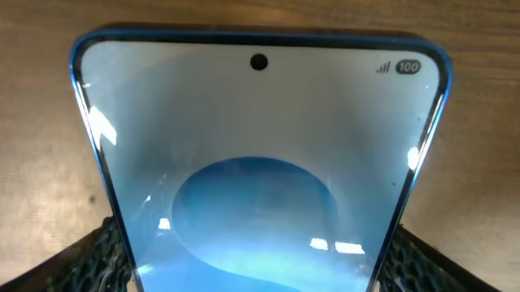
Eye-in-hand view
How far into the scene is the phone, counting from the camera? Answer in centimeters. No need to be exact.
about 7 cm

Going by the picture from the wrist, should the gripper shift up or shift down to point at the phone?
up

